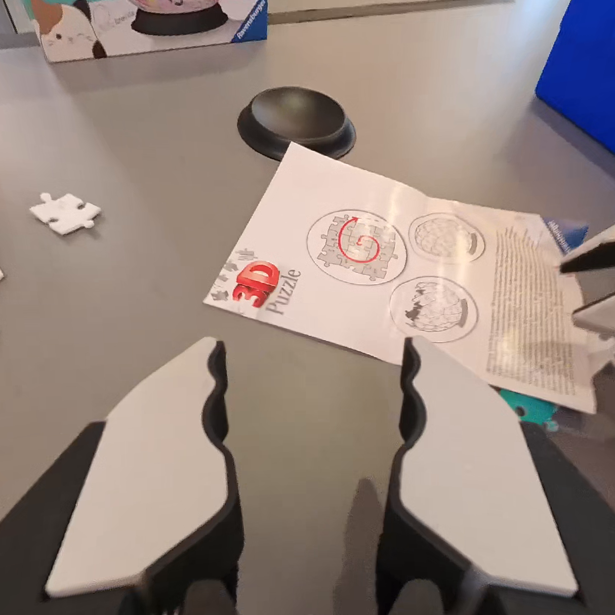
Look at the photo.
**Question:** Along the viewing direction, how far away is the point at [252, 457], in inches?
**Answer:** 6.9

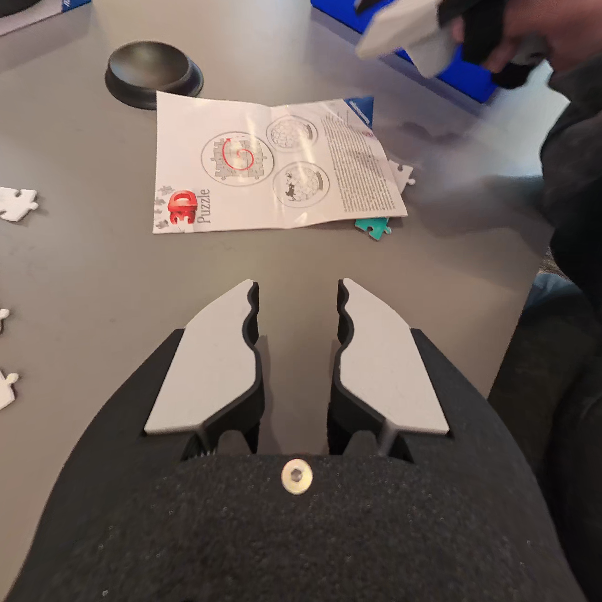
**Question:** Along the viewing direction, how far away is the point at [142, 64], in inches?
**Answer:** 9.5

